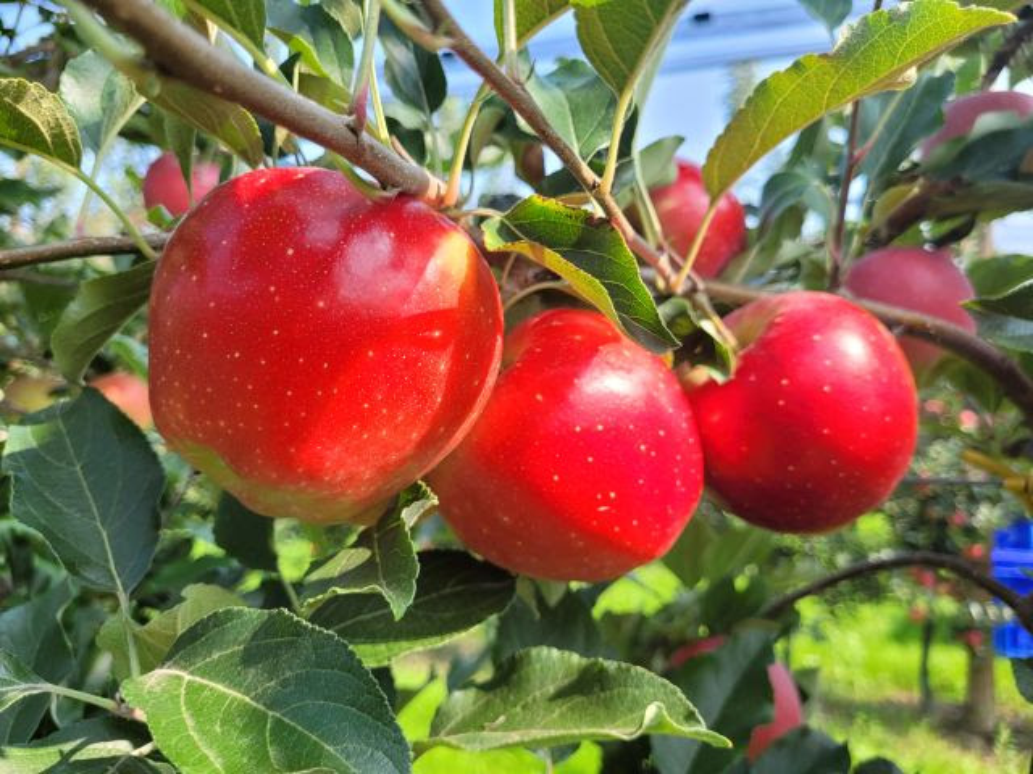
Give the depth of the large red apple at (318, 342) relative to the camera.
38.4 centimeters
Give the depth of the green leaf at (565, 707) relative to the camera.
42.6 centimeters
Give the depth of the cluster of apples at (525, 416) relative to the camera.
44.9 centimeters
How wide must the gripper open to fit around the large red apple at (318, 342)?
9.1 centimeters
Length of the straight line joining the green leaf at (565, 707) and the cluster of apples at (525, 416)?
8.6 centimeters
